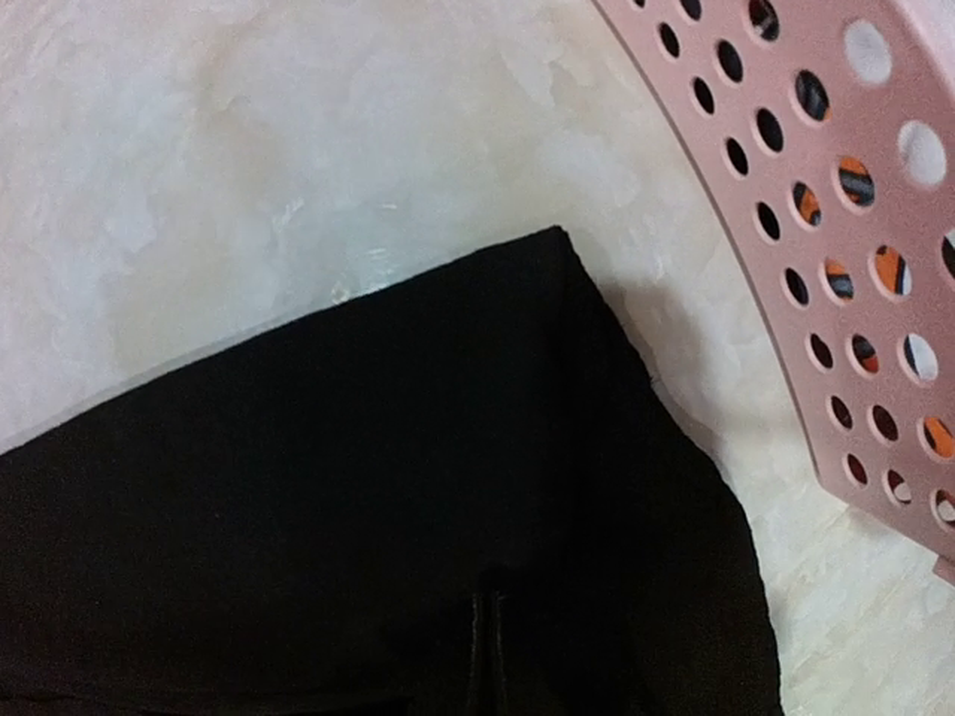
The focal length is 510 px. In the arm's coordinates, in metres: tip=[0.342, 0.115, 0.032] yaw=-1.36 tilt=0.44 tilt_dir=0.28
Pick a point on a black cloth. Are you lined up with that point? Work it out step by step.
Black cloth: at (426, 500)
Spot straight below the gripper: (488, 577)
Error right in the image ~ -0.014 m
Error up in the image ~ 0.020 m
Image right, in the arm's axes = (cos(yaw), sin(yaw)) = (cos(-1.36), sin(-1.36)) = (0.209, -0.978)
Image up, in the arm's axes = (-sin(yaw), cos(yaw)) = (0.978, 0.209)
Move = error right * image right + error up * image up = -0.014 * (0.209, -0.978) + 0.020 * (0.978, 0.209) = (0.017, 0.018) m
New position = tip + move = (0.342, 0.115) + (0.017, 0.018) = (0.359, 0.133) m
Distance to move = sqrt(0.017**2 + 0.018**2) = 0.025 m
Lined up (within 0.02 m)? 0.025 >= 0.02, so no
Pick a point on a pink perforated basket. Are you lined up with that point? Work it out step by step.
Pink perforated basket: at (870, 403)
Spot straight below the gripper: (488, 577)
Error right in the image ~ 0.075 m
Error up in the image ~ 0.042 m
Image right, in the arm's axes = (cos(yaw), sin(yaw)) = (cos(-1.36), sin(-1.36)) = (0.209, -0.978)
Image up, in the arm's axes = (-sin(yaw), cos(yaw)) = (0.978, 0.209)
Move = error right * image right + error up * image up = 0.075 * (0.209, -0.978) + 0.042 * (0.978, 0.209) = (0.057, -0.065) m
New position = tip + move = (0.342, 0.115) + (0.057, -0.065) = (0.399, 0.050) m
Distance to move = sqrt(0.057**2 + (-0.065)**2) = 0.086 m
Lined up (within 0.02 m)? 0.086 >= 0.02, so no
